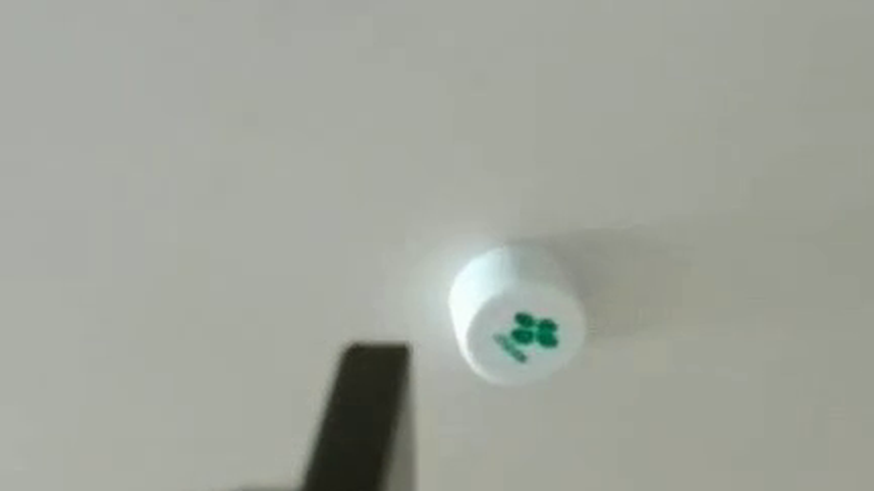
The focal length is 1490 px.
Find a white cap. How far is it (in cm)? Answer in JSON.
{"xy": [512, 304], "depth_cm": 33.7}
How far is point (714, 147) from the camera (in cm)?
33.8
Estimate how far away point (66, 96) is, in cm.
30.5
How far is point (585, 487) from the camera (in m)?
0.386
